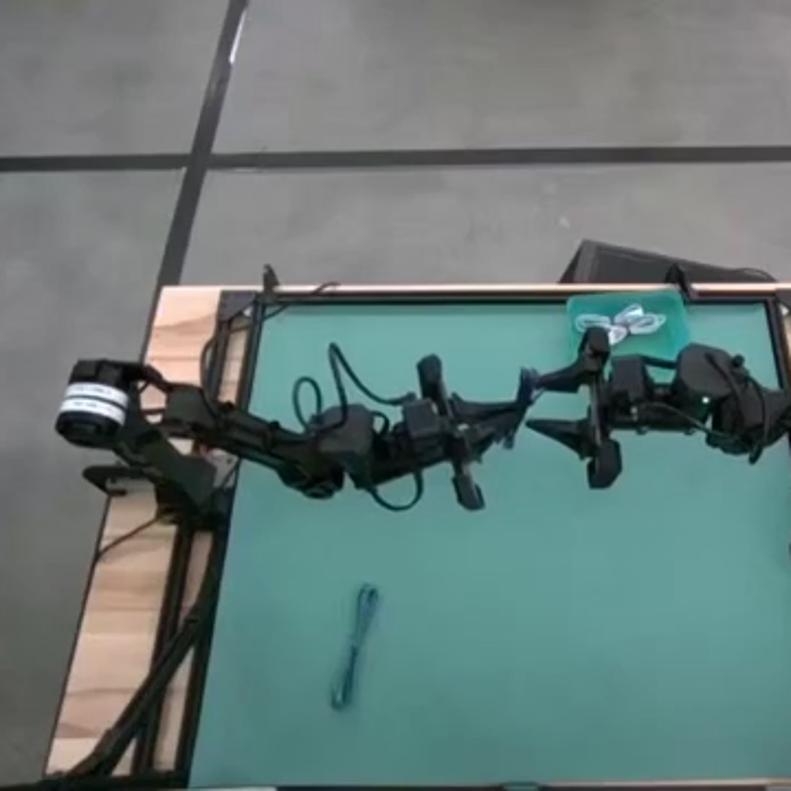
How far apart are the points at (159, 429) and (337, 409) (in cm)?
17.5
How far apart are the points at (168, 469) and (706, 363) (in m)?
0.634
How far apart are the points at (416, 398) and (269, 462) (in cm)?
18.5
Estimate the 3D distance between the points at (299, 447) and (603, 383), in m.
0.354
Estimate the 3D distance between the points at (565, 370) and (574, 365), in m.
0.011
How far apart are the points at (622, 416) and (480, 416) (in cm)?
16.8
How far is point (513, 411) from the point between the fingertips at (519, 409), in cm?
1.0
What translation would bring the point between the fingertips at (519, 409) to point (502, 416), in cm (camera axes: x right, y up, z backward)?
-2.1, -0.7, 0.8
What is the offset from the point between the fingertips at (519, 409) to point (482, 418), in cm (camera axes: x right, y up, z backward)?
-4.4, -1.1, -1.1
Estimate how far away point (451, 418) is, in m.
0.824
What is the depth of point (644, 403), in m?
0.723
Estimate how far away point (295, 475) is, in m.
0.807
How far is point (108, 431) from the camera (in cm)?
67.9
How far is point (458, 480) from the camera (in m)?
0.775
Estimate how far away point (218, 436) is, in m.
0.722
